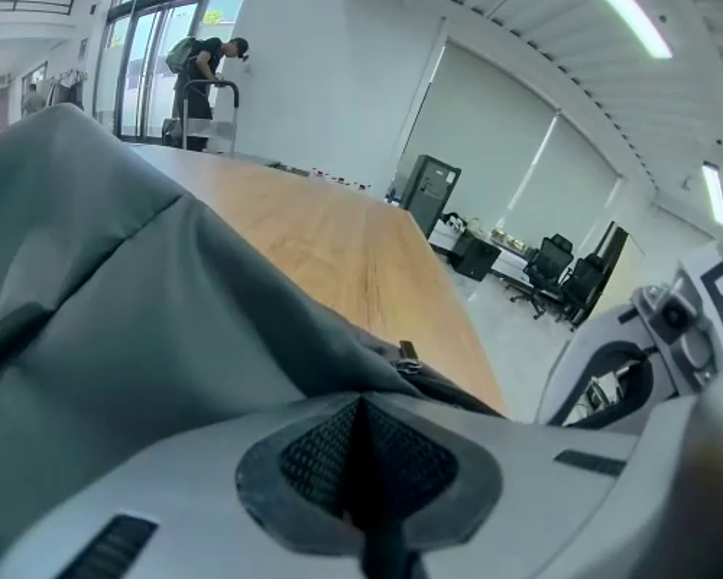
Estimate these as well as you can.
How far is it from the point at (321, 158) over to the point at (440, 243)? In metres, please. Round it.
~1.8 meters

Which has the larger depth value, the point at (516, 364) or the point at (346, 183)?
That's the point at (346, 183).

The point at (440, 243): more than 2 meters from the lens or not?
yes

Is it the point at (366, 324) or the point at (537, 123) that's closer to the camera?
The nearer one is the point at (366, 324).

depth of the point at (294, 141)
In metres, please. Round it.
Roughly 2.1 meters from the viewpoint.

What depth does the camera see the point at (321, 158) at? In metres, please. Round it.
Its depth is about 2.3 meters.

